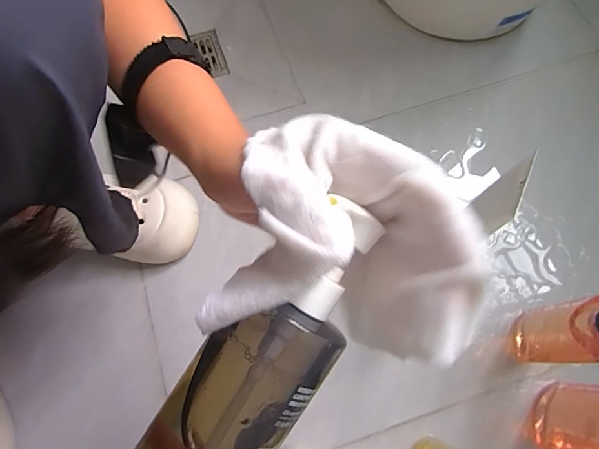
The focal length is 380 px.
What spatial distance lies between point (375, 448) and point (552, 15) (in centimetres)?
71.5

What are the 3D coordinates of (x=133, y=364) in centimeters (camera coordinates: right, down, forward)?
(-20.4, 17.1, 46.1)

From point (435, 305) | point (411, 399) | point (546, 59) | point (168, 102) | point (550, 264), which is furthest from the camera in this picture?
point (546, 59)

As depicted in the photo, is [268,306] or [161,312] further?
[161,312]

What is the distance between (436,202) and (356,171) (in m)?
0.04

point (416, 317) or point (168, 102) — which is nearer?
point (416, 317)

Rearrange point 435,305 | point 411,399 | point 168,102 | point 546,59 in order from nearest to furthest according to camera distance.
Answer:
point 435,305, point 168,102, point 411,399, point 546,59

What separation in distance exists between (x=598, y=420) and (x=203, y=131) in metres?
0.47

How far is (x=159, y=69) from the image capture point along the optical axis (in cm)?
25.4

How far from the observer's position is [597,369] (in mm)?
465

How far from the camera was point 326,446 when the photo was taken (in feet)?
1.44

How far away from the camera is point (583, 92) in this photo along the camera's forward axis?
620 millimetres

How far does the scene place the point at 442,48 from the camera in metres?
0.65

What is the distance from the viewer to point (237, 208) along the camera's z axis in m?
0.23

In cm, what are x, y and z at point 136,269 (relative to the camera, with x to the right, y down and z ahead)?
(-22.4, 6.1, 51.7)

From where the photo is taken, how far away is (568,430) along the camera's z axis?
406 mm

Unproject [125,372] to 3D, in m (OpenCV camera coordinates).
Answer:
(-0.211, 0.179, 0.454)

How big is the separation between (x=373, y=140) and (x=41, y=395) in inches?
19.35

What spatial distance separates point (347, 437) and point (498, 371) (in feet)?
0.67

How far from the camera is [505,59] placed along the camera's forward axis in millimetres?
630

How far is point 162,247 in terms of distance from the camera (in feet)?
1.58

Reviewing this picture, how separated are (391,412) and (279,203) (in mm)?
383

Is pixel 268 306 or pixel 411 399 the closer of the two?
pixel 268 306
